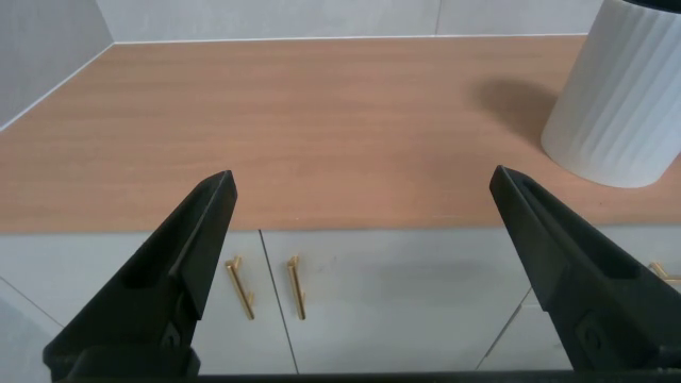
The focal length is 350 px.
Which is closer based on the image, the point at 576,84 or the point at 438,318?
the point at 576,84

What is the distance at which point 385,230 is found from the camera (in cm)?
42.5

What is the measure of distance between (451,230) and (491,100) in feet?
1.039

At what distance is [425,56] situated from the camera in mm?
769

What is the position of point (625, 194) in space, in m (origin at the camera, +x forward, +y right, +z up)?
(0.438, 0.365, 0.005)

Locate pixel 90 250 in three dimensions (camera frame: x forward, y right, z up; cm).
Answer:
(45.9, -33.1, -7.0)

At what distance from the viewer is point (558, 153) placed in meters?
0.475

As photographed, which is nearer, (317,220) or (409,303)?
(317,220)

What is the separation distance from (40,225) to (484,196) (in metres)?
0.536

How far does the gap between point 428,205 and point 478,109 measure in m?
0.271

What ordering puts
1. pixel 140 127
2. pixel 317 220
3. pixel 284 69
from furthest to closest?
pixel 284 69
pixel 140 127
pixel 317 220

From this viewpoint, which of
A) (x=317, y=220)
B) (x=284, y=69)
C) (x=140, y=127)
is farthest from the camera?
(x=284, y=69)

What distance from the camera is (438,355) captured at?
0.787 m

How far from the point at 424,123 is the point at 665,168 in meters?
0.315

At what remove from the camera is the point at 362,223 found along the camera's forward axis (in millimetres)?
407

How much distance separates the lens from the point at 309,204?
16.52 inches

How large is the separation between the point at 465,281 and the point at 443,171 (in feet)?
0.601

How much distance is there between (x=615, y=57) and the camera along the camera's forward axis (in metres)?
0.376

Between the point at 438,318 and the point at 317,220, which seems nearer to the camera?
the point at 317,220

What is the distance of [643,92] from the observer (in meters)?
0.368

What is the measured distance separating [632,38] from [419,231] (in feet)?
0.990

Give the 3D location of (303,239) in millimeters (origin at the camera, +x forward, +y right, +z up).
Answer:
(444, -45, -53)

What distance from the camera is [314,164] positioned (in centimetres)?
47.8
